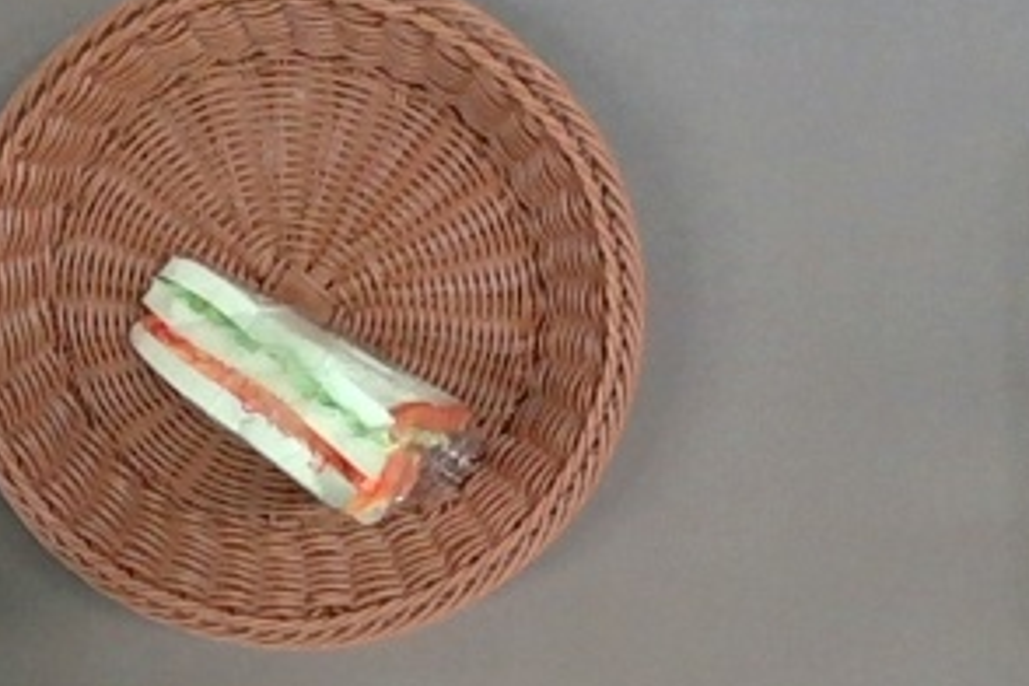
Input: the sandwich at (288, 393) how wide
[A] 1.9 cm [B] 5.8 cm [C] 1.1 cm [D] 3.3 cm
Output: B
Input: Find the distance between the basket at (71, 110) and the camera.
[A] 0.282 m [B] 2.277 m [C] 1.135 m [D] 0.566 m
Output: D
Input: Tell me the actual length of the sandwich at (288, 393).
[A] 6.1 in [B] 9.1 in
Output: A
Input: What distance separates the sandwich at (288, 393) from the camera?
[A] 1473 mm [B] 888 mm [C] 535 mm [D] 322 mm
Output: C
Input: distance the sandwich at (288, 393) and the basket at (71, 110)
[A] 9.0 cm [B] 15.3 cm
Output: B
